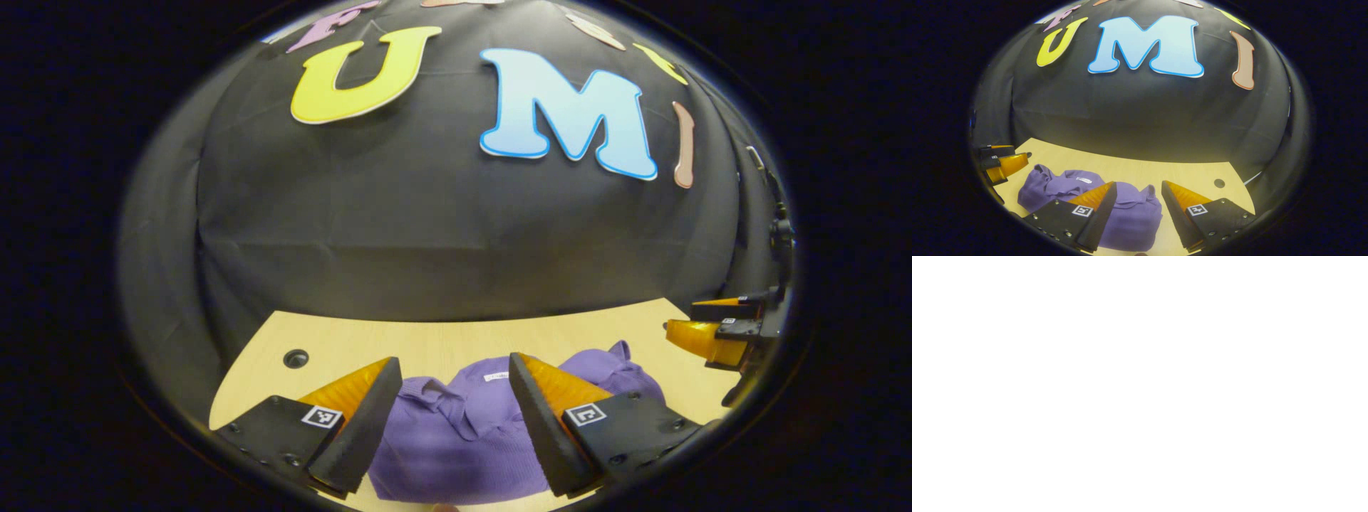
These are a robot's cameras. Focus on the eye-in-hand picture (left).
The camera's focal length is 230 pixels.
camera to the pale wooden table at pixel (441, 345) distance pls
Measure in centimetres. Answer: 41.3 centimetres.
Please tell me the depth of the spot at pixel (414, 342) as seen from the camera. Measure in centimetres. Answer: 41.6 centimetres.
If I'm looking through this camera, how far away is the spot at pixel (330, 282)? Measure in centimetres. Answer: 46.0 centimetres.
